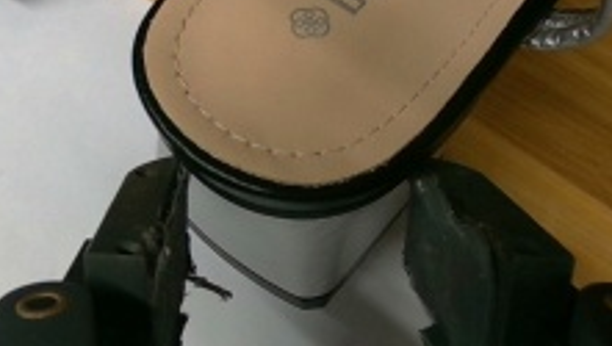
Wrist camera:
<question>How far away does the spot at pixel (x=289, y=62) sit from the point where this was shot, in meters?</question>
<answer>0.089 m</answer>
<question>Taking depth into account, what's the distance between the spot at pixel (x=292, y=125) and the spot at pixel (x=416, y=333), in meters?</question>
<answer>0.082 m</answer>
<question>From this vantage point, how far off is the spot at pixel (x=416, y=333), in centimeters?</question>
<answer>14.7 cm</answer>
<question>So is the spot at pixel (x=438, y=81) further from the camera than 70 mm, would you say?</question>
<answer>yep</answer>
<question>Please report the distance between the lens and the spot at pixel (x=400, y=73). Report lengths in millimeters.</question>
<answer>91 mm</answer>
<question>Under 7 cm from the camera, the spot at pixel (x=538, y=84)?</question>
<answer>nope</answer>
